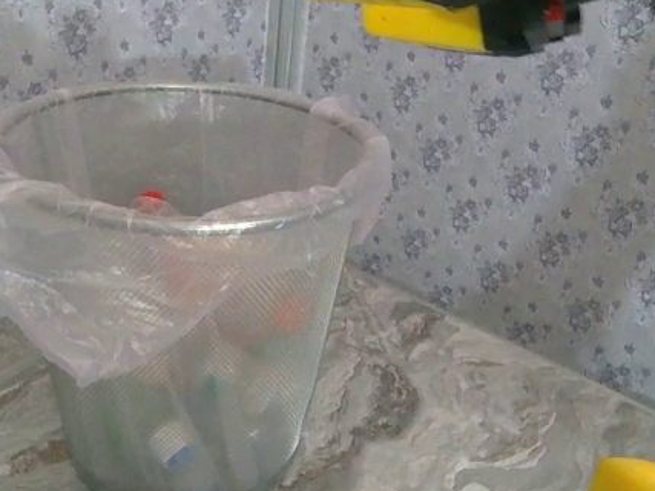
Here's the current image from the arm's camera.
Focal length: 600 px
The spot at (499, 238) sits 30.5 in from the camera.
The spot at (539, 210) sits 28.9 in from the camera.
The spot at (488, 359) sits 27.2 in from the camera.
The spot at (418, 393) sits 24.7 in from the camera.
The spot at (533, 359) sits 27.6 in from the camera.
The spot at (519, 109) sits 27.9 in from the camera.
